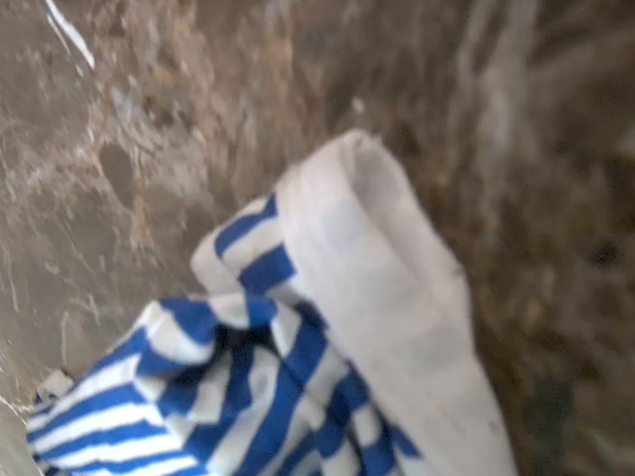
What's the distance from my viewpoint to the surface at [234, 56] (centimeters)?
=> about 8.0 cm
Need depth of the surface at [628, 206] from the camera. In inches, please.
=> about 2.1 in
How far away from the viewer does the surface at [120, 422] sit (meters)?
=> about 0.135 m
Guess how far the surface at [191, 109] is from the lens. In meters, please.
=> about 0.091 m
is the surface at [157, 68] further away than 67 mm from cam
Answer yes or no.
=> yes
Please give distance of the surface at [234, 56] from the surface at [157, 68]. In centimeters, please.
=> about 2.4 cm
